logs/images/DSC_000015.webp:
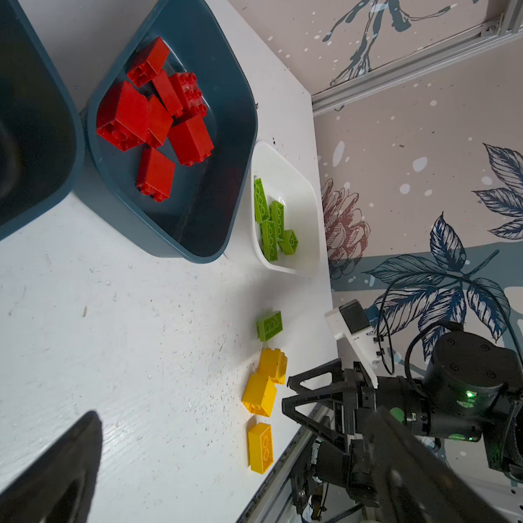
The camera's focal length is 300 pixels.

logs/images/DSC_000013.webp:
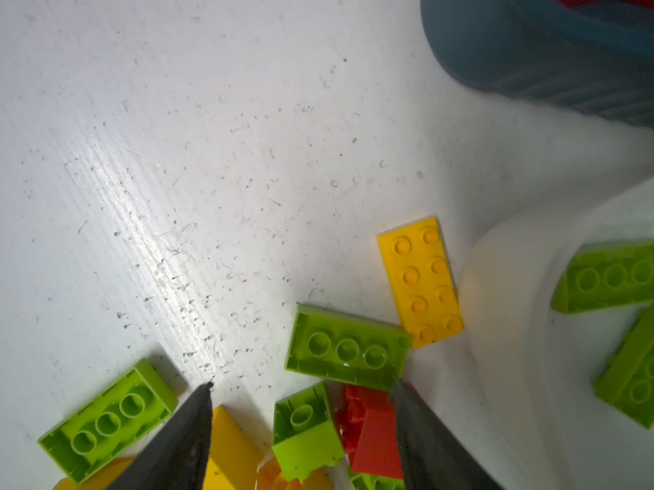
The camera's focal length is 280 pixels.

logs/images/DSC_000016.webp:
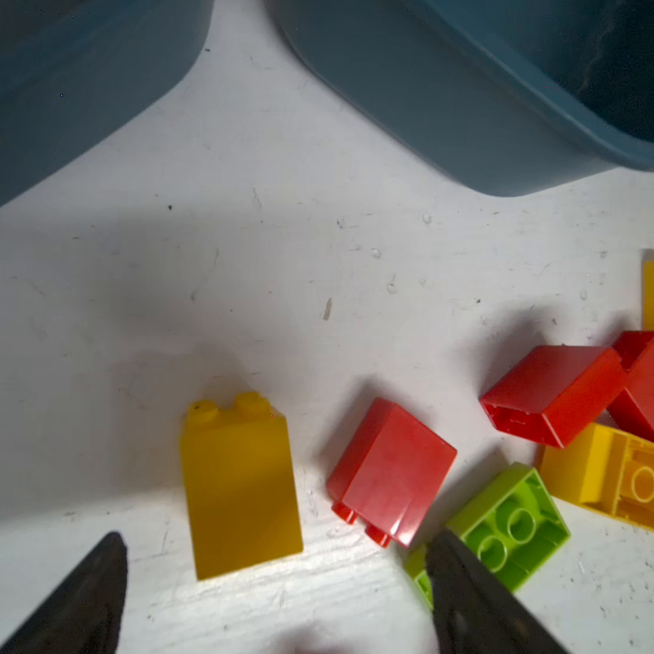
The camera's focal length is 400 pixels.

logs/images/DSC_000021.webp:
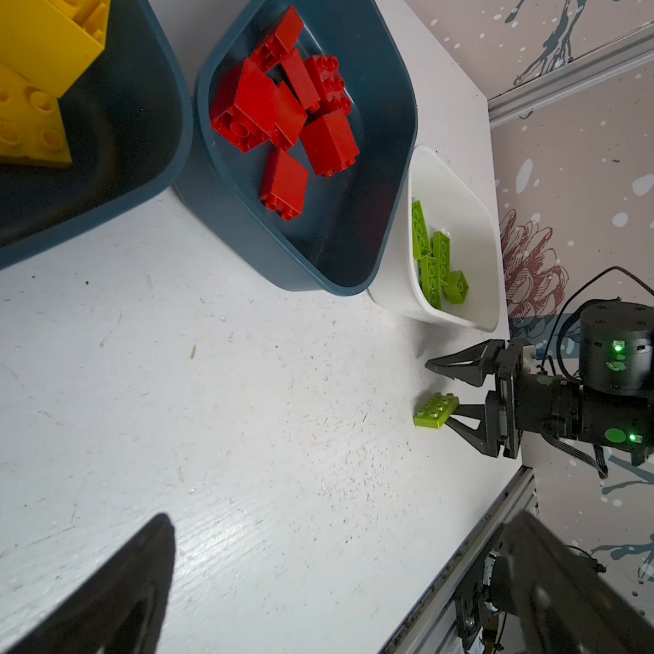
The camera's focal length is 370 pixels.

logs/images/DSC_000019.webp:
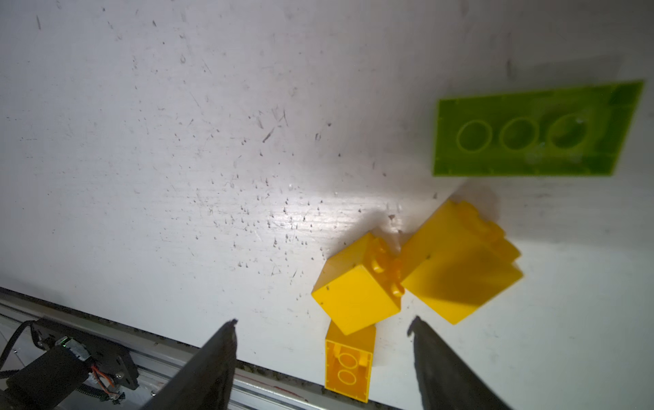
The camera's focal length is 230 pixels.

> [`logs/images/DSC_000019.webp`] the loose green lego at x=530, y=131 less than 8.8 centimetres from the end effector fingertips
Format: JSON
{"value": false}
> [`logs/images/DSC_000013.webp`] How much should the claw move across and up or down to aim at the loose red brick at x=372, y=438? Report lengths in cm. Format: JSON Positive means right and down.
{"right_cm": 3.5, "down_cm": 5.6}
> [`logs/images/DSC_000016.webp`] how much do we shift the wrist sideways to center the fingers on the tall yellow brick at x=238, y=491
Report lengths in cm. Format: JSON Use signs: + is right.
{"right_cm": -1.0}
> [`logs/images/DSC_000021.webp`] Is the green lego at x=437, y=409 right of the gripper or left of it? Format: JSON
{"value": "right"}
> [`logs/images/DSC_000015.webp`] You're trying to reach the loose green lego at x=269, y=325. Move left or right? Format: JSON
{"value": "right"}
